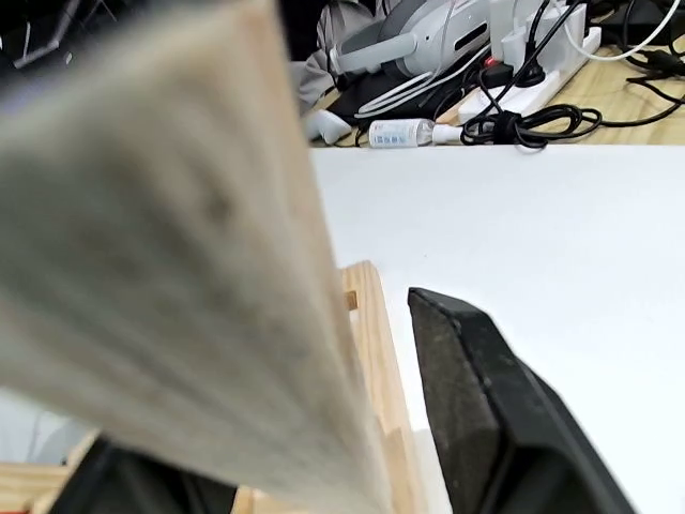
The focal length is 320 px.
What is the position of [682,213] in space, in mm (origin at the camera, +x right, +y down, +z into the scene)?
(261, -48, 245)

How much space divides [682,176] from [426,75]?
0.367 metres

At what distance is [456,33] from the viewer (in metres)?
0.481

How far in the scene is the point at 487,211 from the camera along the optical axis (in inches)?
12.94

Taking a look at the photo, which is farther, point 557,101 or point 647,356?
point 557,101

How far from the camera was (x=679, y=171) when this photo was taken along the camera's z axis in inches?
10.61

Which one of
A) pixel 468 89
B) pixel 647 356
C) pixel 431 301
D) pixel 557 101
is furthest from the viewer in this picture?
pixel 468 89

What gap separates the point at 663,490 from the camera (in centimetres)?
15.6

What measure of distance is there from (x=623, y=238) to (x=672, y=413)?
0.136 m

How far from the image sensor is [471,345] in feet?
0.209

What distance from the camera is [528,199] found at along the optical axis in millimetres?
317

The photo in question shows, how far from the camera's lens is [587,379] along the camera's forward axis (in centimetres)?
20.2

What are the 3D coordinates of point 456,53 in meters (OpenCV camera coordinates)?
(0.175, -0.341, 0.496)

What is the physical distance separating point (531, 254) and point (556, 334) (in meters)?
0.078

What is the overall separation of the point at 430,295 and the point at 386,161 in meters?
0.417

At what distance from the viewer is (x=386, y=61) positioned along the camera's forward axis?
54.5 centimetres

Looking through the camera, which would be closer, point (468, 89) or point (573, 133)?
point (573, 133)

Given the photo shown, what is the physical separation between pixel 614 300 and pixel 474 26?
476 mm

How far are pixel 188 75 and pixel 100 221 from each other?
2.4cm

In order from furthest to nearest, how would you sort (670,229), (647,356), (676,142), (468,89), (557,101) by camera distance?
(468,89), (557,101), (676,142), (670,229), (647,356)

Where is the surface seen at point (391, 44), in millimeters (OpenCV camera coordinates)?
(77, -364, 510)

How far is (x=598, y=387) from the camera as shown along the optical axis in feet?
0.647

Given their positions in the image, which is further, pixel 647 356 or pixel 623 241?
pixel 623 241
